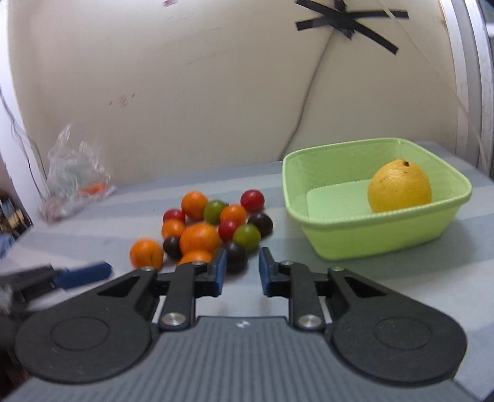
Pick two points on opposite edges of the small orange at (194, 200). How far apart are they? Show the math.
Real size ≈ 3.2 cm
Edges: (189, 217), (198, 191)
Size in the image = √((198 − 189)² + (217 − 191)²) = 28 px
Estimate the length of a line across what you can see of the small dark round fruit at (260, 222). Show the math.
Real size ≈ 2.5 cm
Edges: (252, 214), (271, 232)
Size in the image = √((271 − 252)² + (232 − 214)²) = 26 px
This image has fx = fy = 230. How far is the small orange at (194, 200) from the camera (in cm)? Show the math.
Depth = focal length × real size ÷ size in the image = 230 × 3.2 ÷ 28 = 26.3 cm
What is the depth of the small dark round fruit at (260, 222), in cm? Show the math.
Depth = focal length × real size ÷ size in the image = 230 × 2.5 ÷ 26 = 22.1 cm
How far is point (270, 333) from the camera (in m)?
0.053
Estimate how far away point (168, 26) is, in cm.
30.5
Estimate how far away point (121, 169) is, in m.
0.502
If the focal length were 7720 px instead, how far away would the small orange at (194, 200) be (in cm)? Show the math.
Depth = focal length × real size ÷ size in the image = 7720 × 3.2 ÷ 28 = 882.3 cm
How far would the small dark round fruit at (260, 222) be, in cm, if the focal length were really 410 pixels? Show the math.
Depth = focal length × real size ÷ size in the image = 410 × 2.5 ÷ 26 = 39.4 cm
